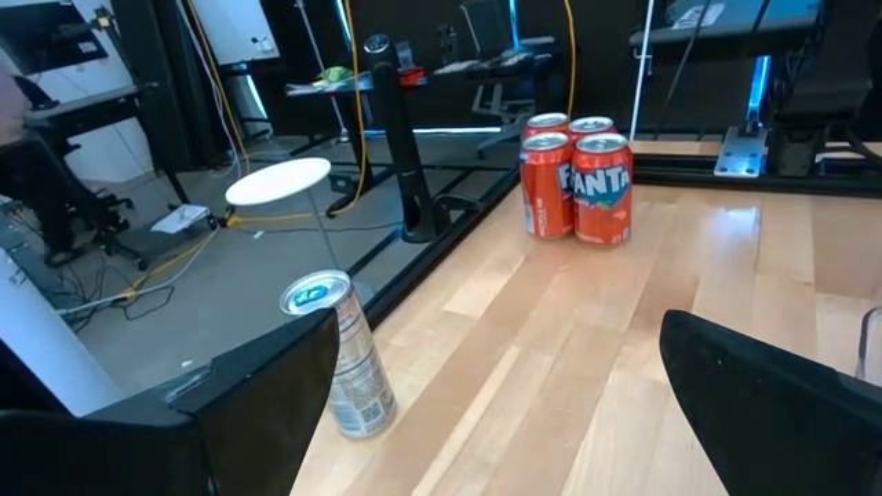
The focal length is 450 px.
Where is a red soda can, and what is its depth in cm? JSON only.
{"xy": [546, 123], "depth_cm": 60.2}
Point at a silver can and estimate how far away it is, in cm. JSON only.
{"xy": [363, 398], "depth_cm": 34.8}
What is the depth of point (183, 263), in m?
3.069
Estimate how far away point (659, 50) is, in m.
0.968
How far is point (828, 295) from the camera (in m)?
0.405
